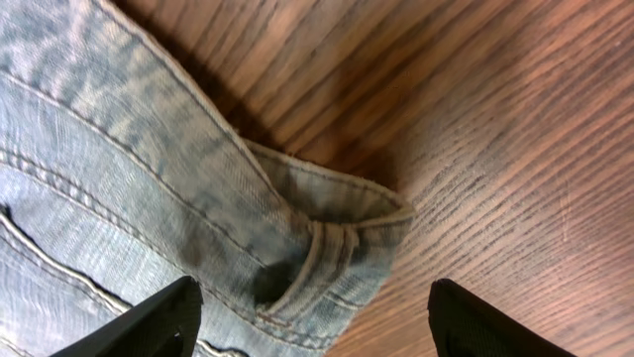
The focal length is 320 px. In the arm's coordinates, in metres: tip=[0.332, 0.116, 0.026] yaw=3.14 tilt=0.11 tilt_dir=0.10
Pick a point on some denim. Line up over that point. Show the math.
Denim: pixel (146, 199)
Where the gripper would land: (313, 295)
Error right in the image ≈ -0.057 m
Error up in the image ≈ 0.021 m
Image right, in the arm's axes = (cos(yaw), sin(yaw)) = (cos(3.14), sin(3.14)) = (-1.000, 0.002)
Image up, in the arm's axes = (-sin(yaw), cos(yaw)) = (-0.002, -1.000)
Move = error right × image right + error up × image up = -0.057 × (-1.000, 0.002) + 0.021 × (-0.002, -1.000) = (0.057, -0.021) m
New position = tip + move = (0.332, 0.116) + (0.057, -0.021) = (0.389, 0.095) m
Length of the move = √(0.057² + (-0.021)²) = 0.061 m
Lined up to begin with (within 0.02 m)? 0.061 ≥ 0.02, so no
